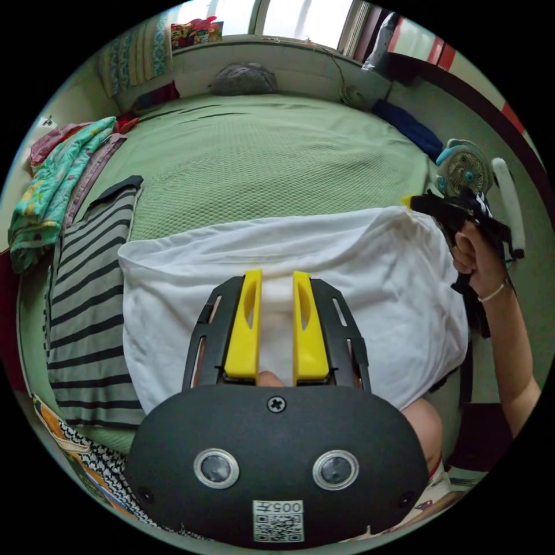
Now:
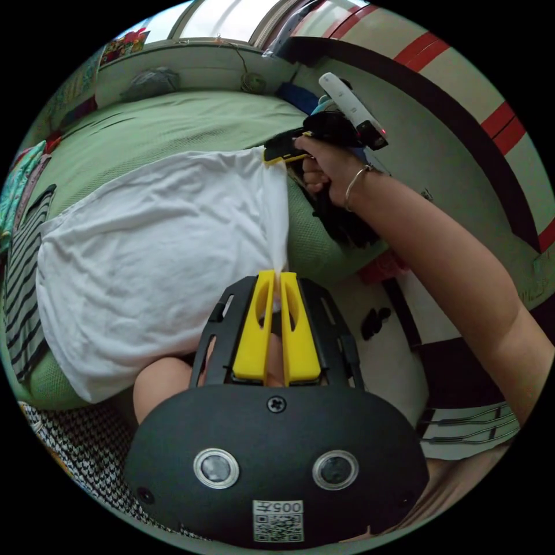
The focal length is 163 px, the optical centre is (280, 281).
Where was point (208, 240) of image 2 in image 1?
[408, 339]
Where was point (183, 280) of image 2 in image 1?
[386, 384]
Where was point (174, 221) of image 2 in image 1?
[378, 308]
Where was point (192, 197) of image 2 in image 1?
[390, 274]
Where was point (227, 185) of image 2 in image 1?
[414, 260]
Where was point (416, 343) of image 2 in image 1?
[466, 401]
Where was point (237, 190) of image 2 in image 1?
[422, 270]
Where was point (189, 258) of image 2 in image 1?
[394, 361]
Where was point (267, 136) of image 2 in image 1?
[419, 186]
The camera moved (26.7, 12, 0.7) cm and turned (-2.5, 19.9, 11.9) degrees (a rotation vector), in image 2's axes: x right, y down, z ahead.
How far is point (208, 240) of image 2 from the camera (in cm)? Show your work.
Same point in image 1: (408, 339)
Lens distortion: too large to triangulate
Estimated depth ≈ 26.7 cm
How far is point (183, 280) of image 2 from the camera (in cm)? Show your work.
Same point in image 1: (386, 384)
Lens distortion: too large to triangulate
Estimated depth ≈ 23.3 cm
